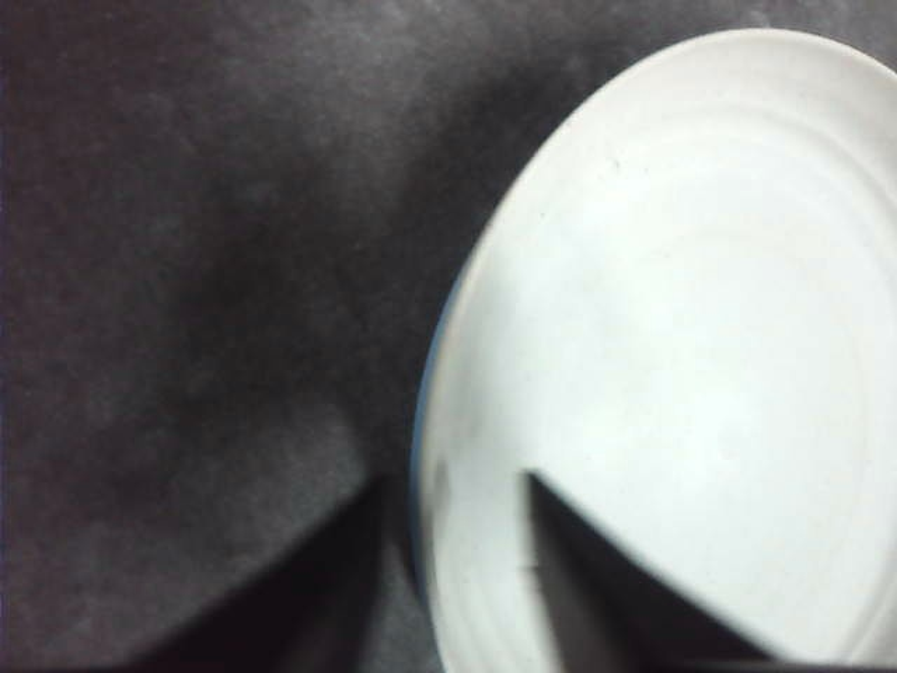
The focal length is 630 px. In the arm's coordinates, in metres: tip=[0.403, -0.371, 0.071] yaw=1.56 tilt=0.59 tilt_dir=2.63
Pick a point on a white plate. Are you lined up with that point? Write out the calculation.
White plate: pixel (667, 335)
Where the gripper would land: (447, 486)
Gap right in the image ~ 0.068 m
Gap up in the image ~ 0.037 m
Image right, in the arm's axes = (cos(yaw), sin(yaw)) = (cos(1.56), sin(1.56)) = (0.011, 1.000)
Image up, in the arm's axes = (-sin(yaw), cos(yaw)) = (-1.000, 0.011)
Move = gap right * image right + gap up * image up = 0.068 * (0.011, 1.000) + 0.037 * (-1.000, 0.011) = (-0.036, 0.068) m
Goal = tip + move = (0.403, -0.371) + (-0.036, 0.068) = (0.367, -0.303) m
Length of the move = sqrt((-0.036)**2 + 0.068**2) = 0.077 m
Lined up (within 0.02 m)? 0.077 >= 0.02, so no
